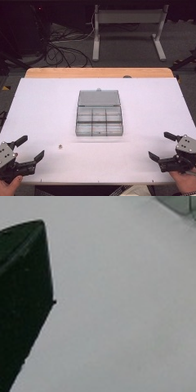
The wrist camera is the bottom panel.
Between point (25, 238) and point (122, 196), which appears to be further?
point (122, 196)

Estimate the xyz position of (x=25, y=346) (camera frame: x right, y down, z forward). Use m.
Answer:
(-0.017, 0.012, 0.093)

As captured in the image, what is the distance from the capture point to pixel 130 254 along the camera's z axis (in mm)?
285

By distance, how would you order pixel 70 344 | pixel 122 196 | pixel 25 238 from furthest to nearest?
pixel 122 196 > pixel 70 344 > pixel 25 238

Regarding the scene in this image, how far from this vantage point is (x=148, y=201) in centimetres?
33.5

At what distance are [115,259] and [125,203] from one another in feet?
0.268

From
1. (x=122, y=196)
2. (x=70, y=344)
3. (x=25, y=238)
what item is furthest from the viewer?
(x=122, y=196)

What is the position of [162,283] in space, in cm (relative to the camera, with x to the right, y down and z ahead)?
(4.6, -0.8, 25.6)

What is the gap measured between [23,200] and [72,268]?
130mm

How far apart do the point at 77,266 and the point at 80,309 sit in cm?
4.7

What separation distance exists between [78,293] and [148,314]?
5.6 cm

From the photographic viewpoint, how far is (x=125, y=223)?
31.7 centimetres

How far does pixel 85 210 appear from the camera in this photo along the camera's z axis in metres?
0.343

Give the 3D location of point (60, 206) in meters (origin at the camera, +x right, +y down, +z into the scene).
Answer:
(-0.035, -0.085, 0.356)

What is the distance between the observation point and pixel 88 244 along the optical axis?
304mm

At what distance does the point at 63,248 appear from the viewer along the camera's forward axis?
307 mm

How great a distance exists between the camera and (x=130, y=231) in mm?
306

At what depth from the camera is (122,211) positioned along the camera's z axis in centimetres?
33.1

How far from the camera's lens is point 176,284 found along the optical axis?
0.252m

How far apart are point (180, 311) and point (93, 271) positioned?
0.078 meters

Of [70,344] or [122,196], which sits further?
[122,196]

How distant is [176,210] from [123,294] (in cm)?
10.5
